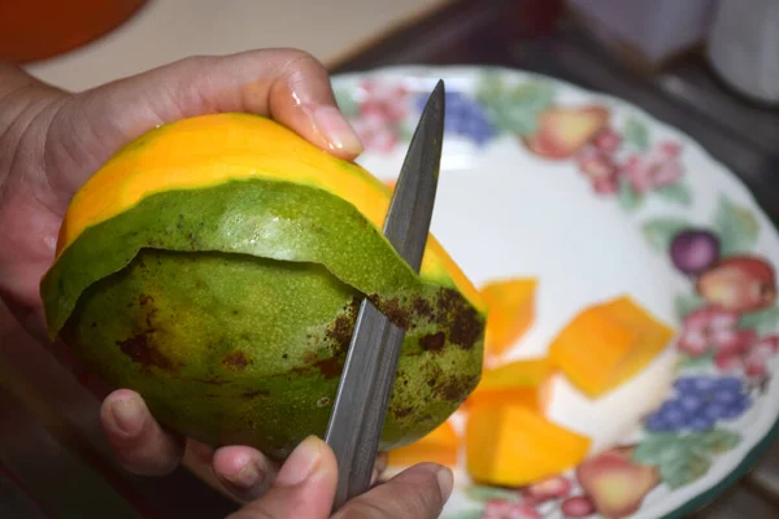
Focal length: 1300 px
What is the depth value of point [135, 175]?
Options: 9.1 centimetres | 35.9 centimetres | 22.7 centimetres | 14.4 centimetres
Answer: 35.9 centimetres
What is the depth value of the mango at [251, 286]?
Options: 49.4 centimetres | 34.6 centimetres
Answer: 34.6 centimetres
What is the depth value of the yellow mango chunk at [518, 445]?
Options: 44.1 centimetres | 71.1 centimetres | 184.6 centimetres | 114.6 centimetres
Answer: 44.1 centimetres
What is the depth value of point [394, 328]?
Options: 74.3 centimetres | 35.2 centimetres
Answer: 35.2 centimetres
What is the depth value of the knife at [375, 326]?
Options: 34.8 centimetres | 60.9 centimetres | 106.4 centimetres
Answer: 34.8 centimetres
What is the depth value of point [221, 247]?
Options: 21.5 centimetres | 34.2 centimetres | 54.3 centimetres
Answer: 34.2 centimetres
